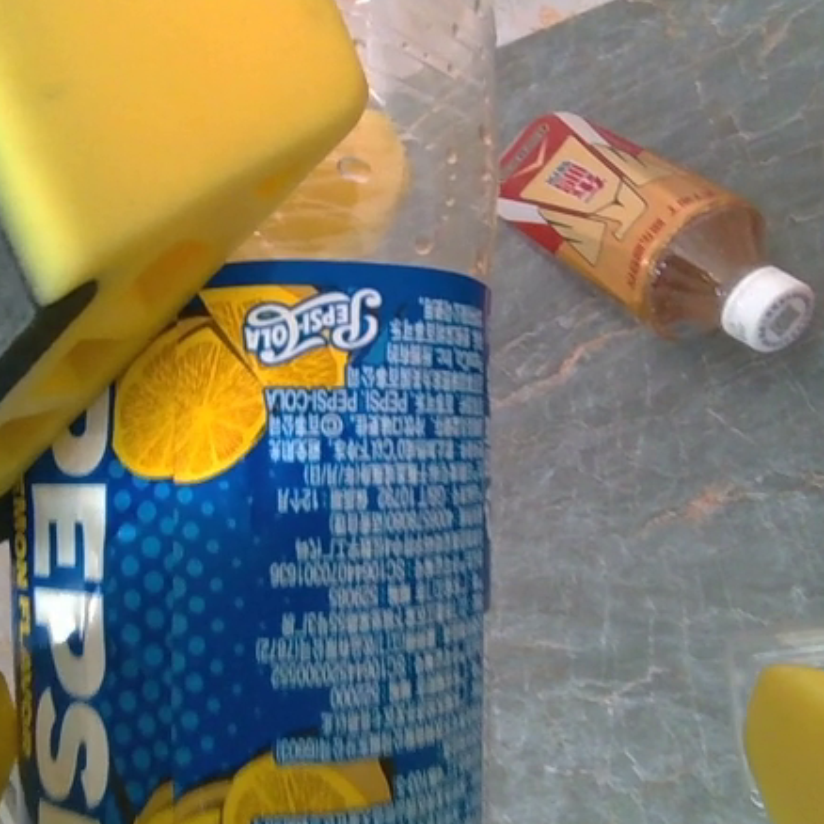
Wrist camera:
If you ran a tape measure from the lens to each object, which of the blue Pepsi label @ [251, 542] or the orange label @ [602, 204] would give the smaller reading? The blue Pepsi label.
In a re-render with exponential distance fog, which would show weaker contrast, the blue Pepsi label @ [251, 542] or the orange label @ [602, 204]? The orange label.
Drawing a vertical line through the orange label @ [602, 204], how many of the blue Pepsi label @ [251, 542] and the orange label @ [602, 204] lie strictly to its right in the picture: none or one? None.
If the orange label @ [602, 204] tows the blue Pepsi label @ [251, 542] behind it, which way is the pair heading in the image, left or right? Right.
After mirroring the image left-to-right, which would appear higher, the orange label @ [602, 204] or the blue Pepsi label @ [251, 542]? The orange label.
